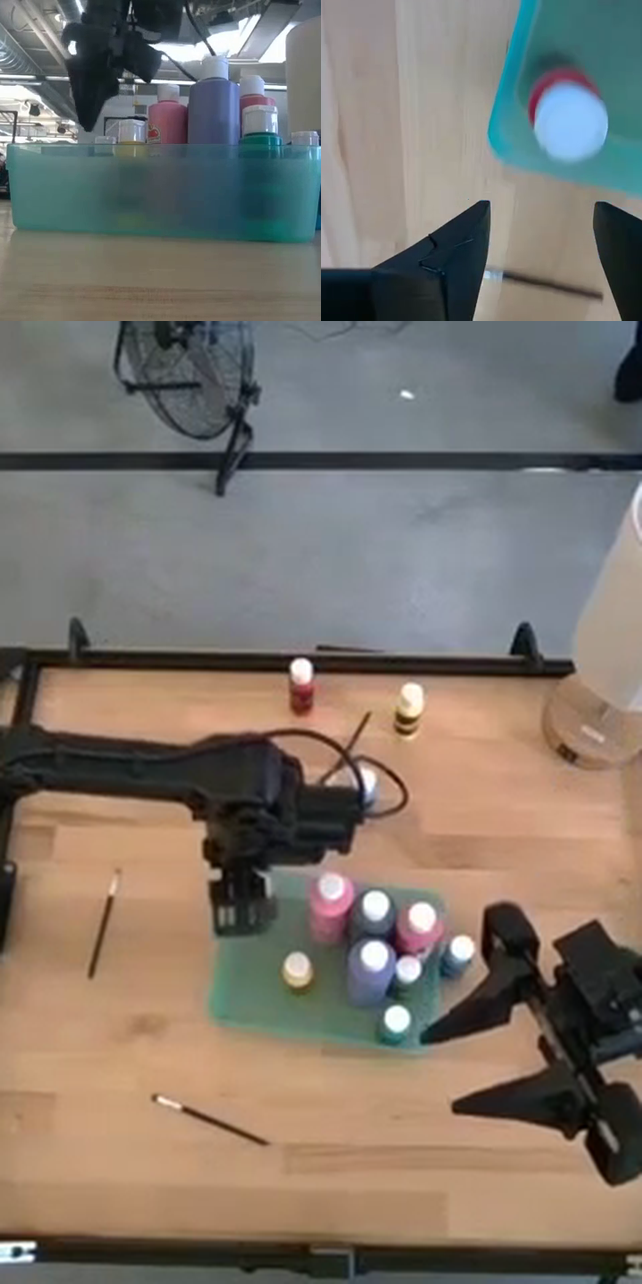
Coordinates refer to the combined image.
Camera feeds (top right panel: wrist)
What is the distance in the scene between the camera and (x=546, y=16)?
0.177 m

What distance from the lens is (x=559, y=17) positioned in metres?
0.176

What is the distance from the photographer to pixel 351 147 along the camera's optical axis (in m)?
0.243

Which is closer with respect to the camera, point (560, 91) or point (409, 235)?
point (560, 91)

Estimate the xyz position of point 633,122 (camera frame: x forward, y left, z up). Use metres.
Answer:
(0.197, -0.110, 0.028)

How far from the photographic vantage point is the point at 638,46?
175 mm

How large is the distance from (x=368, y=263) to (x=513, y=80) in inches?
9.17

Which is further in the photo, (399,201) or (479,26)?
(399,201)

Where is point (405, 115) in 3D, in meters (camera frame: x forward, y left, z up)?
(0.223, 0.056, 0.034)

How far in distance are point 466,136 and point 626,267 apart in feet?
0.537

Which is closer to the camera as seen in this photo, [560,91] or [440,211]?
[560,91]

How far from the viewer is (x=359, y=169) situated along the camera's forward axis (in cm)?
25.2

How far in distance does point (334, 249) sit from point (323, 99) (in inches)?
6.09

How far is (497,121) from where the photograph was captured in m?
0.213

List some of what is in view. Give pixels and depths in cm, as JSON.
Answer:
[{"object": "white cap", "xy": [570, 116], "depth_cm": 10.2}]

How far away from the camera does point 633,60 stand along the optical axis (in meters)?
0.179

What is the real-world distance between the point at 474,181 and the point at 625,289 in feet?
0.561

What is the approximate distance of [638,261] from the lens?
2.74 inches
